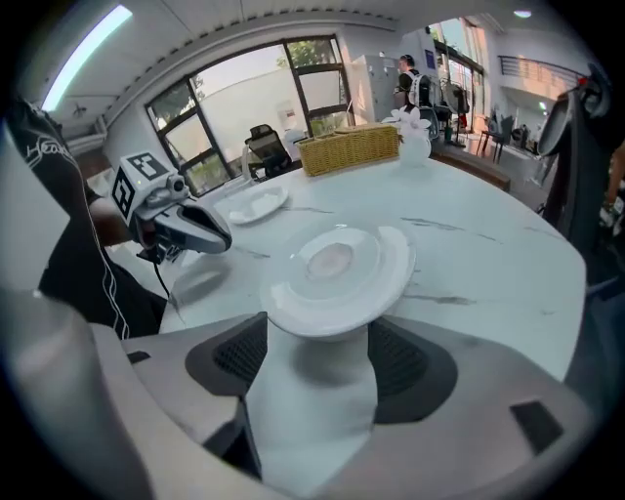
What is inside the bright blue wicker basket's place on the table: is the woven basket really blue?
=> No, it's yellowish-brown.
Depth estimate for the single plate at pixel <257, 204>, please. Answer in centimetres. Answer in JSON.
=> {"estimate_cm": 36.2}
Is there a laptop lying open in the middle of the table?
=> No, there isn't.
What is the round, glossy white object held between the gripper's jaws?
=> A plate.
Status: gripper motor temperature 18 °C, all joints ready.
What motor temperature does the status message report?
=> The gripper motor temperature is reported as 18 °C.
